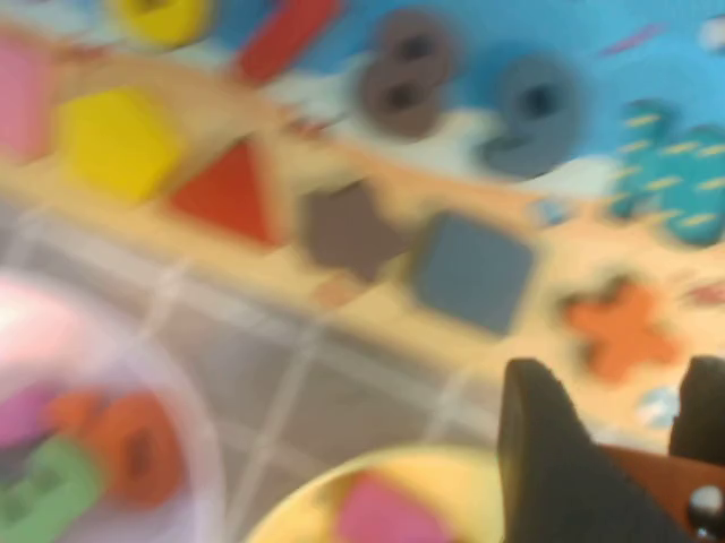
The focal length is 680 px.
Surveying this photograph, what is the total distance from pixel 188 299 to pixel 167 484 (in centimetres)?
5.9

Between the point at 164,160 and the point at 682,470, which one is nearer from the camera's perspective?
the point at 682,470

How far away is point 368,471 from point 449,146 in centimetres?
10.5

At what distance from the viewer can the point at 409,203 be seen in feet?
0.704

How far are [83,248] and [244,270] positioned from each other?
5.3 centimetres

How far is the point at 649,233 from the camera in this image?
0.211 metres

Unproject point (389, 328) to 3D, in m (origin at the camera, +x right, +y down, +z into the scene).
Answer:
(0.011, 0.016, 0.219)

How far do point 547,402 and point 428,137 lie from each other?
13.0 centimetres

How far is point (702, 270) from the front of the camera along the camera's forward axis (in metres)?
0.211

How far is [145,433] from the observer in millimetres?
220

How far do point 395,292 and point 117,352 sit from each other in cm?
9.3

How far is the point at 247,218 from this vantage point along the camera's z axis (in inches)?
8.57

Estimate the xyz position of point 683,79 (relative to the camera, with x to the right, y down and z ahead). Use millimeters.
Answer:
(99, -60, 206)

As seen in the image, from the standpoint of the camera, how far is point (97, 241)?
22.4cm

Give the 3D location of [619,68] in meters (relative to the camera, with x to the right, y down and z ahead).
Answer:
(0.079, -0.063, 0.207)

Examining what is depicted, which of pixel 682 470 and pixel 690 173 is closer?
pixel 682 470

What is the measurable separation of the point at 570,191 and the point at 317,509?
128 mm

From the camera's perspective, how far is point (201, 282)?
0.223m

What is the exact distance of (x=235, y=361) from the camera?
0.736 ft

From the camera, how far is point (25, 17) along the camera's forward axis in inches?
8.54
